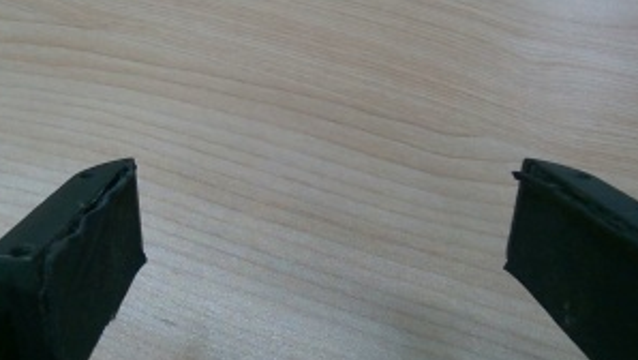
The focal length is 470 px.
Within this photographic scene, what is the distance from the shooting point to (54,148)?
6.11 inches

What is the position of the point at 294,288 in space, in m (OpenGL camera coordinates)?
(-0.007, -0.031, -0.136)

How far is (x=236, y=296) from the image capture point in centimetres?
13.3

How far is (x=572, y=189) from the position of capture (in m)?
0.09

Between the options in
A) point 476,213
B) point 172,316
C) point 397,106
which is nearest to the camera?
point 172,316

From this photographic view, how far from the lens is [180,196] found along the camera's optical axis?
0.490 ft

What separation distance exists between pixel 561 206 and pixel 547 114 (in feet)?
0.35

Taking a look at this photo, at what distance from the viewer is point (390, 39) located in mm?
197

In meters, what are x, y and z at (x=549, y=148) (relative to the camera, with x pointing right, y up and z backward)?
(0.081, 0.011, -0.171)

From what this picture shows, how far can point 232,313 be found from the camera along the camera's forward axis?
0.429ft

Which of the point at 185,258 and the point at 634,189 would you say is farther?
the point at 634,189

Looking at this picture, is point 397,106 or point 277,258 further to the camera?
point 397,106

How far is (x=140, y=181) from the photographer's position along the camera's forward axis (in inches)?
5.95

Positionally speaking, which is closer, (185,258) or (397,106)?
(185,258)

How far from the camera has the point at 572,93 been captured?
18.7cm

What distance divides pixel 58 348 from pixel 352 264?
0.09 m

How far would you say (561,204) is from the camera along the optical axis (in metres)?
0.09

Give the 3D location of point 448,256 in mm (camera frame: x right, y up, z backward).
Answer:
(39, -23, -145)

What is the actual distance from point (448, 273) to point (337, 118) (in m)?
0.07

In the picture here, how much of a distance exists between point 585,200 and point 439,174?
3.07 inches

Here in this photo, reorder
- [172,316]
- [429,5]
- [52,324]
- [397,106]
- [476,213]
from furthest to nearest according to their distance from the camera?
1. [429,5]
2. [397,106]
3. [476,213]
4. [172,316]
5. [52,324]

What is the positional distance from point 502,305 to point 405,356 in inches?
1.28
